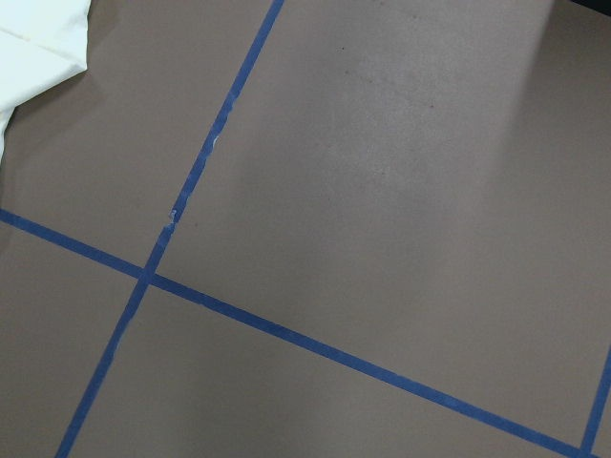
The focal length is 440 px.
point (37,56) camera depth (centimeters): 39.3
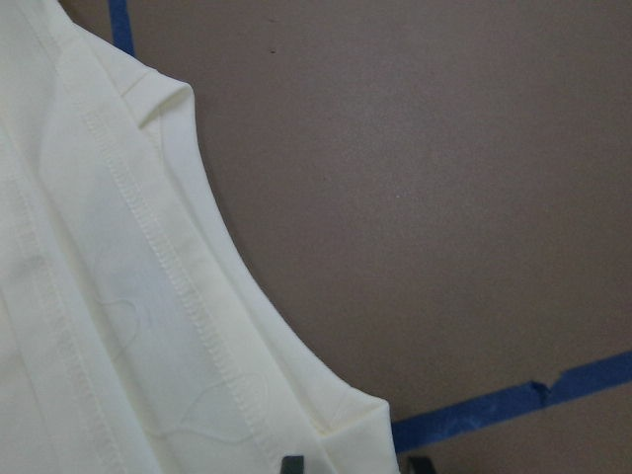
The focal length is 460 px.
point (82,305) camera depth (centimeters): 18.4
